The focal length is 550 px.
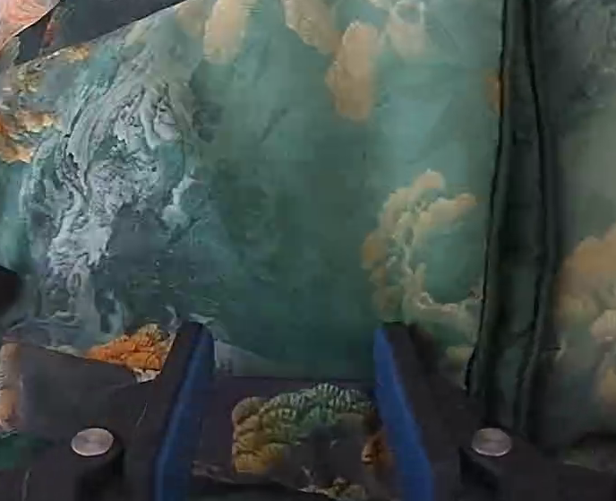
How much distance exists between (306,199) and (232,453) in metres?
0.06

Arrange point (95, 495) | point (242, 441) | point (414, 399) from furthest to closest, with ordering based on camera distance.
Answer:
point (242, 441) > point (414, 399) > point (95, 495)

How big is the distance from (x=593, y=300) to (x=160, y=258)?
11.0cm

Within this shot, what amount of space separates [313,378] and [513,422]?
0.05 m

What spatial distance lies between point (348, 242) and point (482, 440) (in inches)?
2.24

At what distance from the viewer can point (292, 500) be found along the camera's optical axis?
4.87 inches

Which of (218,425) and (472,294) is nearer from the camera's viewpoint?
(472,294)

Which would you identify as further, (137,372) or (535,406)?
(137,372)

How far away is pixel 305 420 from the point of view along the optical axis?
0.393ft

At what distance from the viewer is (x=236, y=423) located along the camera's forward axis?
0.13m

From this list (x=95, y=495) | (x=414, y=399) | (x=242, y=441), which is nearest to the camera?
(x=95, y=495)

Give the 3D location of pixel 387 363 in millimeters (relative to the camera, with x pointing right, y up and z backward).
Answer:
(15, -22, -104)

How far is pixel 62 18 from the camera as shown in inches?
10.50

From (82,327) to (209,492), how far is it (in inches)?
2.61

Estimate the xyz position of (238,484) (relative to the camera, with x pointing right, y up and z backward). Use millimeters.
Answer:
(-17, -59, -130)

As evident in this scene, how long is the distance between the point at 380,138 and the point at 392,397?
0.187ft

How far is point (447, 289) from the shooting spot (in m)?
0.11

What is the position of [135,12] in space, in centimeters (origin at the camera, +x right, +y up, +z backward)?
(-8.3, 11.2, -23.6)

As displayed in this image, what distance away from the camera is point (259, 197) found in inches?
5.34

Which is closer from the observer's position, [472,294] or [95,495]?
[95,495]

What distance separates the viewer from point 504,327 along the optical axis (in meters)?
0.10

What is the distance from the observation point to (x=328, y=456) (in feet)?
0.38

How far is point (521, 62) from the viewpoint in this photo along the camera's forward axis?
109 mm
